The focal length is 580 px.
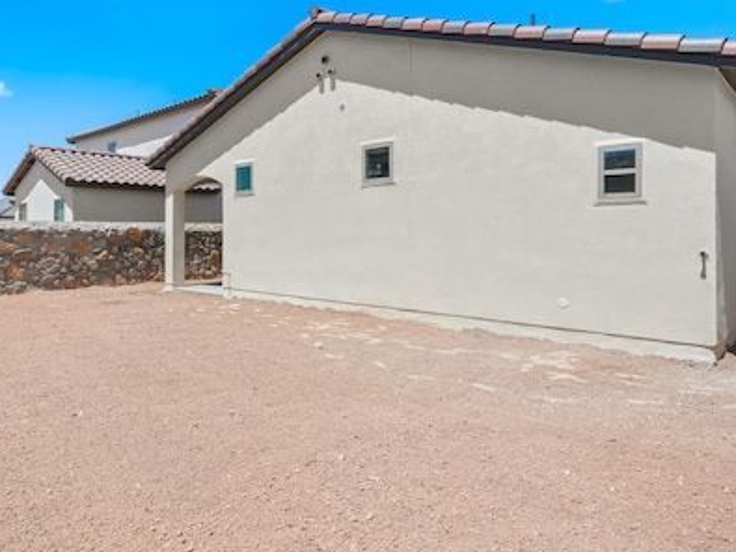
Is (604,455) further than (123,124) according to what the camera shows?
No

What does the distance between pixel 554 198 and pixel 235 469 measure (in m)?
6.18

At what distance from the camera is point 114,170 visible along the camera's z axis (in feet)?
60.8

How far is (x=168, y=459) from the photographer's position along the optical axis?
13.9ft

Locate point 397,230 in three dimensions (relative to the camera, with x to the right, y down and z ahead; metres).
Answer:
(0.50, -0.82, 10.36)

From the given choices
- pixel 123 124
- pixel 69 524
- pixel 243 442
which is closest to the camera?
pixel 69 524

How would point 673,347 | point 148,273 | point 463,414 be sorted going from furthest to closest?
point 148,273 → point 673,347 → point 463,414

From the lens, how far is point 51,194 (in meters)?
18.7

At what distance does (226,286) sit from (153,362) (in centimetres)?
665

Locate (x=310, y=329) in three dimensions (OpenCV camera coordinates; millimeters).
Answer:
(-965, 850, 9561)

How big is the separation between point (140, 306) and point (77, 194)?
7.96 m

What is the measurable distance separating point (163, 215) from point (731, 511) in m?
18.4

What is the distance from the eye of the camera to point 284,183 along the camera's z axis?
12.1m

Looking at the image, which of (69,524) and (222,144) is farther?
(222,144)

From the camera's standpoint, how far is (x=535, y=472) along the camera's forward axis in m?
4.30

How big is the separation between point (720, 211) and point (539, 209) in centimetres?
218

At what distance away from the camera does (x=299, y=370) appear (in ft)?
22.5

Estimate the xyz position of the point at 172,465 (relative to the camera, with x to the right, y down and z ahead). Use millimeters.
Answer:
(-1398, 1335, 4149)

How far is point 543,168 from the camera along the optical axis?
859 cm

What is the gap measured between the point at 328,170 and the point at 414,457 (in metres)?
7.69

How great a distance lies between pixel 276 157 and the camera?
39.9ft

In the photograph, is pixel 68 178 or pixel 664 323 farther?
pixel 68 178

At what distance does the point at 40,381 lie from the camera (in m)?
6.01
